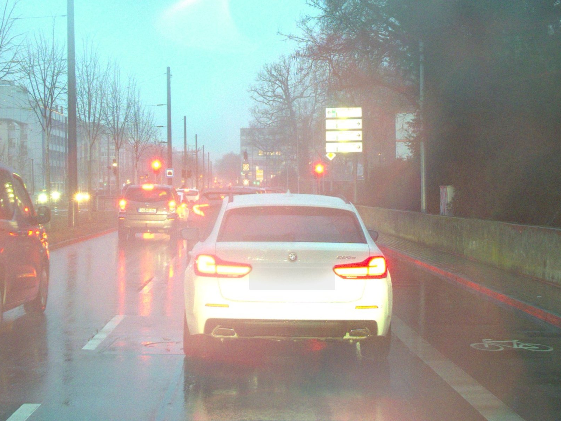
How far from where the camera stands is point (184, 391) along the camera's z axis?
9753 millimetres

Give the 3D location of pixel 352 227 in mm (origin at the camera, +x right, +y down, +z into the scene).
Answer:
(589, 138, 9853)

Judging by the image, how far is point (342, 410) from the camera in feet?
31.8

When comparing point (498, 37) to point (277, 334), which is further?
point (498, 37)

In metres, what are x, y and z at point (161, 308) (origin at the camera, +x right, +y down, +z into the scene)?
(-0.98, 0.80, 9.86)

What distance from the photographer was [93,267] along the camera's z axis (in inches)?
415

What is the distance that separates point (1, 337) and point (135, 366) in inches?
57.3

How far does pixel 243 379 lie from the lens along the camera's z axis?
31.8 ft

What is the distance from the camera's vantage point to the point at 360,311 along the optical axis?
9808mm

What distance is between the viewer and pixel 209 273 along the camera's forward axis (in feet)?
31.9

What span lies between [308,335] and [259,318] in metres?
0.42

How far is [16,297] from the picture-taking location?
10584 mm

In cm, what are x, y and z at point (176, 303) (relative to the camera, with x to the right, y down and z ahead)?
(-85, 75, 983)

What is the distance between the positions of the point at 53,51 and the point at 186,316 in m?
28.2

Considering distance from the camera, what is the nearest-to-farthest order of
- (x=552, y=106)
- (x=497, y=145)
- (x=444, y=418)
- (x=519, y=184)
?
(x=444, y=418), (x=552, y=106), (x=519, y=184), (x=497, y=145)

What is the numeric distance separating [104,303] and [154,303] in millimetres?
406

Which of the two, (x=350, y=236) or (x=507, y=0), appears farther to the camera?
(x=507, y=0)

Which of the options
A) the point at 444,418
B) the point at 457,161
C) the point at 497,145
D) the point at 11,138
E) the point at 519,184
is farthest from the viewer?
the point at 457,161

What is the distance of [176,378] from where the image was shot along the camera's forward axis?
9.70 meters

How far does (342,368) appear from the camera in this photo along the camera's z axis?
9.76m

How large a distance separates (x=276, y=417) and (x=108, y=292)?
74.2 inches

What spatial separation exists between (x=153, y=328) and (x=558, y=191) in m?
15.1

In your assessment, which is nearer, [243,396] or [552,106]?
[243,396]
